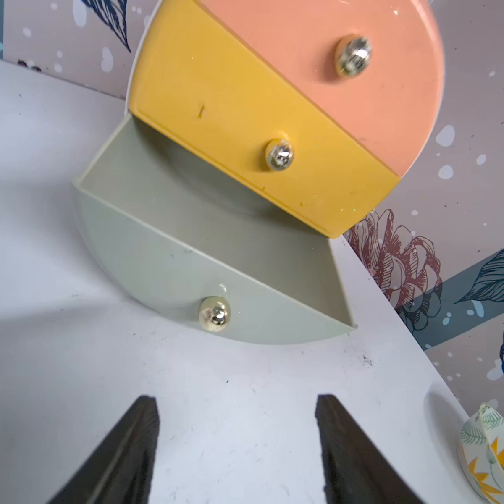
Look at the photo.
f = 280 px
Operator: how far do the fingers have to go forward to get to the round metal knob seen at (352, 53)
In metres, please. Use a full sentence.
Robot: In the gripper's forward direction, the gap from the tips to the round metal knob seen at (352, 53) measures 0.147 metres.
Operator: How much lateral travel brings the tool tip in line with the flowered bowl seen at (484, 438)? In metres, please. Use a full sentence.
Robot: Lining my fingers up with the flowered bowl seen at (484, 438) takes a sideways move of 0.289 metres right.
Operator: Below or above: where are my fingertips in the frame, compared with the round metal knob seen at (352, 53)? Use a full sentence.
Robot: The fingertips appear below the round metal knob seen at (352, 53) in the frame.
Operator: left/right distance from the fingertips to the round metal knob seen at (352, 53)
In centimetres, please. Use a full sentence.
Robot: To line the gripper up with the round metal knob seen at (352, 53), it needs to move 7.1 centimetres right.
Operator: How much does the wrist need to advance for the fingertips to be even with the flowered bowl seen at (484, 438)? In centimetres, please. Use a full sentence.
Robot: The along-axis distance from the fingertips to the flowered bowl seen at (484, 438) works out to 13.8 centimetres.
